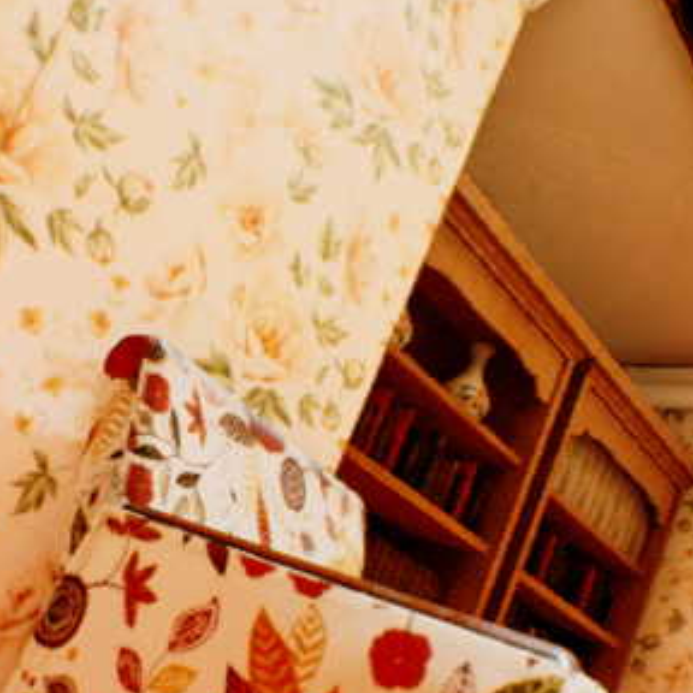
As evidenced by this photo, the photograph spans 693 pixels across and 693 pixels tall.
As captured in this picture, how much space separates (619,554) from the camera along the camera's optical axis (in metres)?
4.13

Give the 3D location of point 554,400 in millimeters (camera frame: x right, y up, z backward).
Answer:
(862, -262, -3535)

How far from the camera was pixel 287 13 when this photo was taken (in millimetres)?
2036

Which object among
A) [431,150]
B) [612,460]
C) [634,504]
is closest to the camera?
[431,150]

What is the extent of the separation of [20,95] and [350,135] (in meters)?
0.93

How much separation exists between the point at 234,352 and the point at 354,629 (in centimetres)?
120

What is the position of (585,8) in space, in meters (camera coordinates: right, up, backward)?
(0.77, 1.12, -3.07)

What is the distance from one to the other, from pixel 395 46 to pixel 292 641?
1893mm

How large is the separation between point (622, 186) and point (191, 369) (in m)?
2.90

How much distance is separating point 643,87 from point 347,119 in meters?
1.57

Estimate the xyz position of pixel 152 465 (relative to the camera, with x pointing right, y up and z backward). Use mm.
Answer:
(-318, -195, -1209)

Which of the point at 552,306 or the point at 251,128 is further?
the point at 552,306

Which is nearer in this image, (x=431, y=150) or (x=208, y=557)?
(x=208, y=557)

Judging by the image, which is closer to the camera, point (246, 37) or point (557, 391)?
point (246, 37)

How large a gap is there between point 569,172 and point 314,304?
2100 mm

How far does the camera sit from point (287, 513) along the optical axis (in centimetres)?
155

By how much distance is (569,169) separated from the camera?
3.81 metres

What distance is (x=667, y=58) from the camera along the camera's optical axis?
315cm

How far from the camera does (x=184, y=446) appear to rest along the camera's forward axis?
129cm

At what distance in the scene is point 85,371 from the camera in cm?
161

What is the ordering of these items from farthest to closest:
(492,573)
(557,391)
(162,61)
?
(557,391) > (492,573) > (162,61)

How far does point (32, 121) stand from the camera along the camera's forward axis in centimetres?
154

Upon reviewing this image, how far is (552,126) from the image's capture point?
3609 mm
